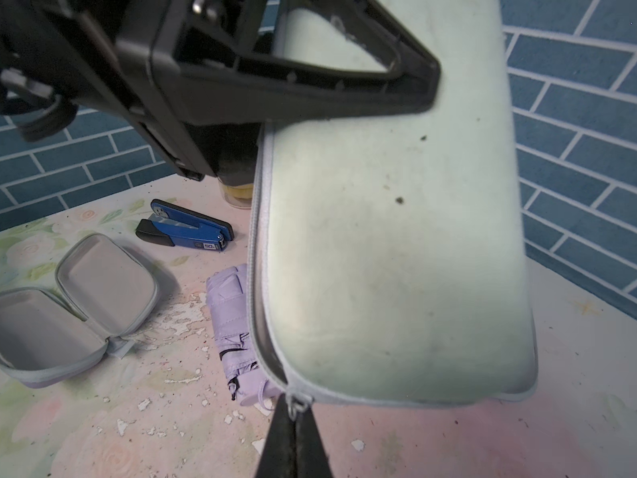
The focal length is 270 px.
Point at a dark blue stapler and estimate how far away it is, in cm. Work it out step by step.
Location: (177, 226)
Edges: (148, 218), (226, 245)
Span in the image = √((226 − 148)² + (245 − 218)²) = 83 px
True span ≈ 14.3 cm
Depth = focal length × true span / span in the image = 270 × 14.3 / 83 = 46.5 cm
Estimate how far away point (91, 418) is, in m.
0.280
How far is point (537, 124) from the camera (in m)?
0.395
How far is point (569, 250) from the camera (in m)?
0.413
